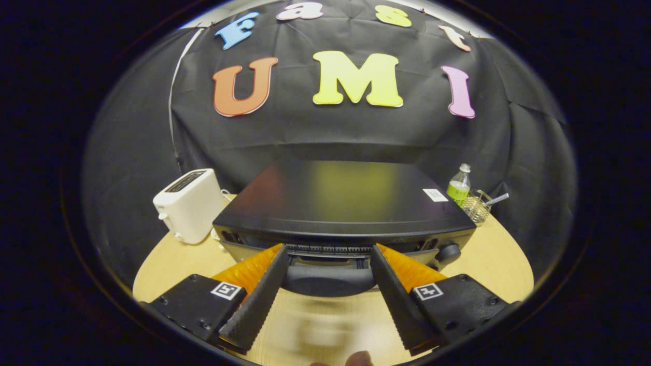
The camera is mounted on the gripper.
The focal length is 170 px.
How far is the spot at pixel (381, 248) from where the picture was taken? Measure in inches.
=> 5.3 in
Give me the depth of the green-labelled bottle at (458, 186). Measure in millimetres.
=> 312 mm
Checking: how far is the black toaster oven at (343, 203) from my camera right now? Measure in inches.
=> 7.8 in
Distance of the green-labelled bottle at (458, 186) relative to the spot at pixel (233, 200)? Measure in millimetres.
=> 467 mm
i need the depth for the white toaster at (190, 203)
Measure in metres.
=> 0.307 m
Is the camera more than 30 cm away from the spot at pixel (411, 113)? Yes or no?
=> yes
